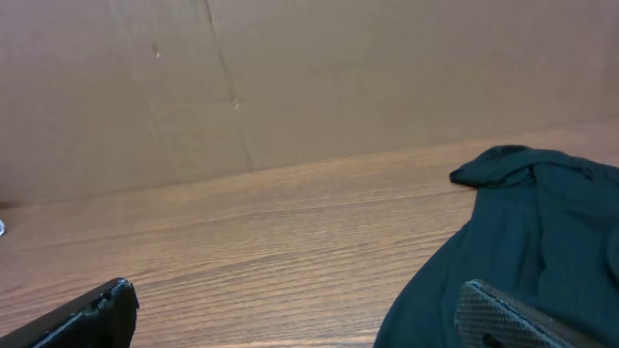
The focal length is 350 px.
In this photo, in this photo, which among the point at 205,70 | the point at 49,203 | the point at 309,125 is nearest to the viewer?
the point at 205,70

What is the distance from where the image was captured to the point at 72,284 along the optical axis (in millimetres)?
421

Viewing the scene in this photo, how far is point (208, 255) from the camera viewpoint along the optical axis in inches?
17.04

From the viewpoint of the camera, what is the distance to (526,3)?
1.721 ft

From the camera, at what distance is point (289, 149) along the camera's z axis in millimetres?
627

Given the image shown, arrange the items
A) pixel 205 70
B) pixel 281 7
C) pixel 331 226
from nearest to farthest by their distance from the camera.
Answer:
pixel 331 226 → pixel 281 7 → pixel 205 70

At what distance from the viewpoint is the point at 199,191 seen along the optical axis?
606 millimetres

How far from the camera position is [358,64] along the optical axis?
1.836ft

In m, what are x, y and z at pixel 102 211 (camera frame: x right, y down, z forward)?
(-0.367, 0.066, 0.598)

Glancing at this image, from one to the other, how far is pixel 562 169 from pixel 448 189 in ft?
0.428

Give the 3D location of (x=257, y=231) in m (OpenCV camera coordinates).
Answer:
(-0.071, 0.077, 0.465)

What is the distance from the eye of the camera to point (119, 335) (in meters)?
0.086

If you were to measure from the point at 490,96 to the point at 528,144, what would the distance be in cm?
9.9

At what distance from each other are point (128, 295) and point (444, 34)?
57.7 centimetres

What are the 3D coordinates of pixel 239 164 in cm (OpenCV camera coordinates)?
(-13.1, -1.8, 63.9)

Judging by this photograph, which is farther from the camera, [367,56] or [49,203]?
[49,203]

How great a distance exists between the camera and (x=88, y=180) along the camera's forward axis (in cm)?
64.8

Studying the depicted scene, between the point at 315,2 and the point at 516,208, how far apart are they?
15.32 inches

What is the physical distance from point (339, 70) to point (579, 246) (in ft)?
1.278

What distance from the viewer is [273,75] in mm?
564

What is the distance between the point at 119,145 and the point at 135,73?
0.141 meters

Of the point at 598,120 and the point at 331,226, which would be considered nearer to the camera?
the point at 331,226

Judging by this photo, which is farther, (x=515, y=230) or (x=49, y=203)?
(x=49, y=203)
